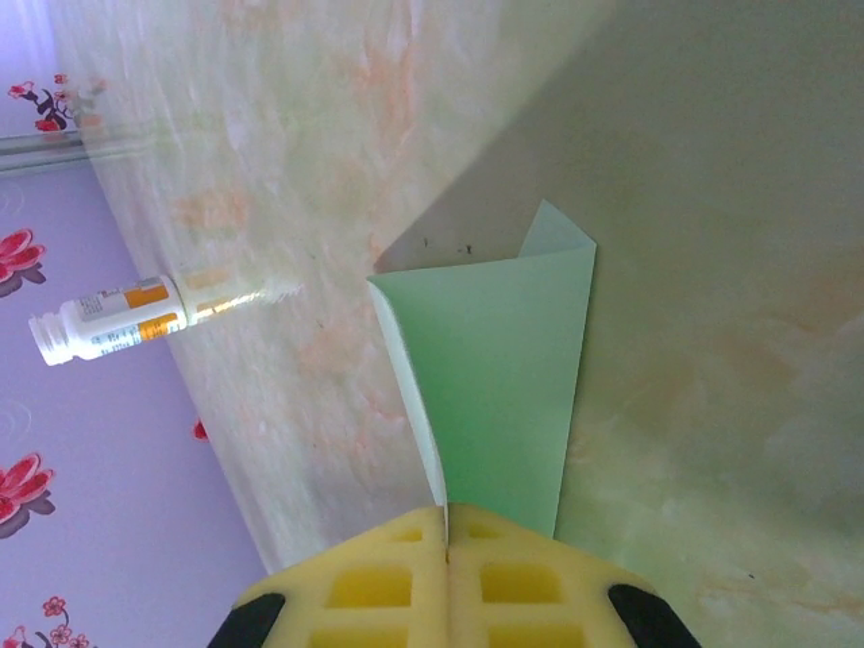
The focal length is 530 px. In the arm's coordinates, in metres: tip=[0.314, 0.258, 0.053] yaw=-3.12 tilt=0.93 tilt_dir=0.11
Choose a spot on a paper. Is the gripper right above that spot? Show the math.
Paper: pixel (481, 336)
Spot straight below the gripper: (592, 436)
Offset right in the picture ≈ -0.022 m
Offset up in the picture ≈ 0.020 m
Picture right, in the arm's axes = (cos(yaw), sin(yaw)) = (cos(-3.12), sin(-3.12)) = (-1.000, -0.022)
Picture up, in the arm's axes = (-sin(yaw), cos(yaw)) = (0.022, -1.000)
Move = offset right × picture right + offset up × picture up = -0.022 × (-1.000, -0.022) + 0.020 × (0.022, -1.000) = (0.022, -0.020) m
New position = tip + move = (0.314, 0.258) + (0.022, -0.020) = (0.336, 0.238) m
Distance to move = √(0.022² + (-0.020)²) = 0.030 m
Lined up (within 0.02 m)? 0.030 ≥ 0.02, so no
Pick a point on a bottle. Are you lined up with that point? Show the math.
Bottle: pixel (97, 324)
Spot straight below the gripper: (592, 436)
Offset right in the picture ≈ -0.406 m
Offset up in the picture ≈ -0.117 m (measured parallel to the ground, though from here the point appears above the landing spot)
Picture right, in the arm's axes = (cos(yaw), sin(yaw)) = (cos(-3.12), sin(-3.12)) = (-1.000, -0.022)
Picture up, in the arm's axes = (-sin(yaw), cos(yaw)) = (0.022, -1.000)
Move = offset right × picture right + offset up × picture up = -0.406 × (-1.000, -0.022) + (-0.117) × (0.022, -1.000) = (0.403, 0.126) m
New position = tip + move = (0.314, 0.258) + (0.403, 0.126) = (0.717, 0.384) m
Distance to move = √(0.403² + 0.126²) = 0.422 m
Lined up (within 0.02 m)? 0.422 ≥ 0.02, so no
